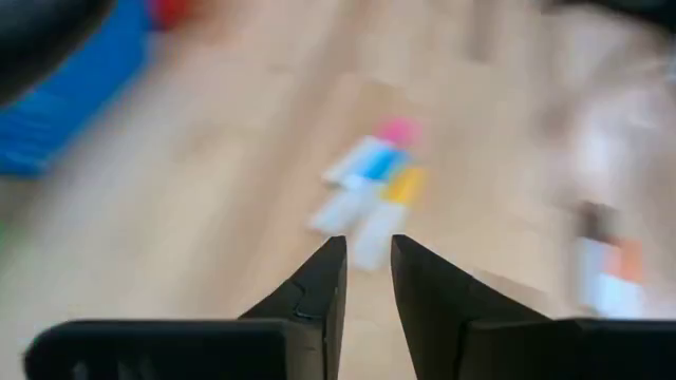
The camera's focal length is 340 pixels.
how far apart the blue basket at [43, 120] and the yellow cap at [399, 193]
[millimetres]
Best guess: 213 millimeters.
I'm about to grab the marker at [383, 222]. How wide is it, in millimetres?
I'd put it at 22 millimeters.
